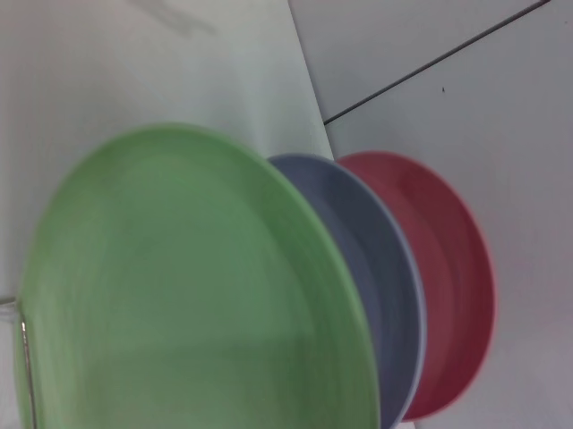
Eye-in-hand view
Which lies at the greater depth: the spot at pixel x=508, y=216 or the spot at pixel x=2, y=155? The spot at pixel x=508, y=216.
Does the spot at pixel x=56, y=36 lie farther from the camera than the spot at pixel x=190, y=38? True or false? False.
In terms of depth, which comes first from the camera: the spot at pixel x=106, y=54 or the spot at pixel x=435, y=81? The spot at pixel x=106, y=54.
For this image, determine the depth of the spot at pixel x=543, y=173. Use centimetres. Roughly 41.3 cm.
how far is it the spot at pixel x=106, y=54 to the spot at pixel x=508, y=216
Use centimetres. Roughly 33.4 cm.
